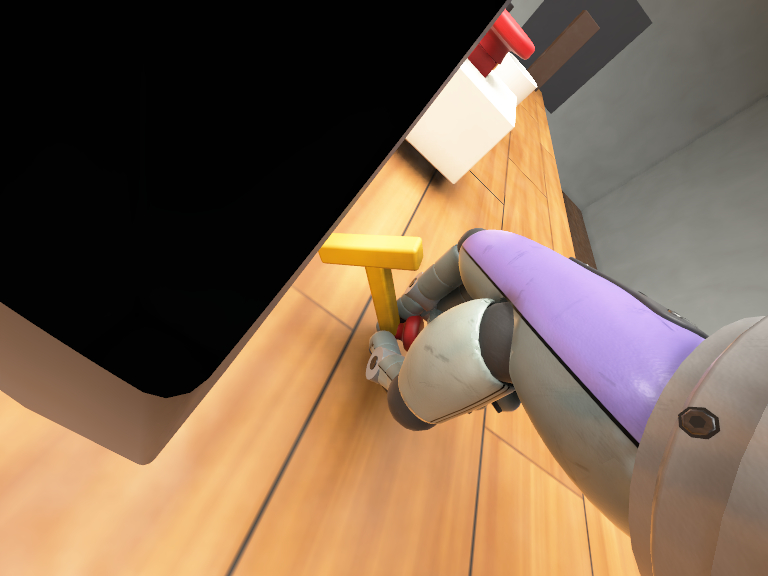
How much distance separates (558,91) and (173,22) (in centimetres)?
236.8

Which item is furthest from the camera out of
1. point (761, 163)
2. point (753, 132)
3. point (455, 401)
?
point (753, 132)

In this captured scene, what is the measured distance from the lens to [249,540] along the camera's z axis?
0.387 feet

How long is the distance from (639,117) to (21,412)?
5253 mm

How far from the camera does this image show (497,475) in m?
0.206

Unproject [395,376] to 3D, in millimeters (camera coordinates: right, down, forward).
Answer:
(5, 35, 119)

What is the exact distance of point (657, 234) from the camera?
10.552 ft

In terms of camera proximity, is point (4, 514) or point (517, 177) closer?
point (4, 514)

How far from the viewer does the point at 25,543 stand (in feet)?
0.293

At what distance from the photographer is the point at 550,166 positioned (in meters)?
0.794

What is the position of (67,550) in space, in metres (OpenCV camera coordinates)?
(-0.098, 0.081, 0.093)

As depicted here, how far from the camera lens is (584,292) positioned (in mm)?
67

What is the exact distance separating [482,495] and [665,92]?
512.4 centimetres

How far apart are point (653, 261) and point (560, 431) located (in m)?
4.036

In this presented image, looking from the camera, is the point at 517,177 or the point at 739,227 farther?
the point at 739,227

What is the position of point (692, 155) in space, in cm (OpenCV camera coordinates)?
(360.2, -154.7, 352.2)

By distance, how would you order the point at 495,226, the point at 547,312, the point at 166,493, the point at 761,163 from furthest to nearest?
the point at 761,163
the point at 495,226
the point at 166,493
the point at 547,312

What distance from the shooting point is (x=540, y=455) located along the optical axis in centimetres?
24.1

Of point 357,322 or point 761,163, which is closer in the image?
point 357,322

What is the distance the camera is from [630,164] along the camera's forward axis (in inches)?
157.61

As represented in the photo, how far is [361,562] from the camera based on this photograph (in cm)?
13.6

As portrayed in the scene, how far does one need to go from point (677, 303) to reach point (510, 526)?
11.301 ft
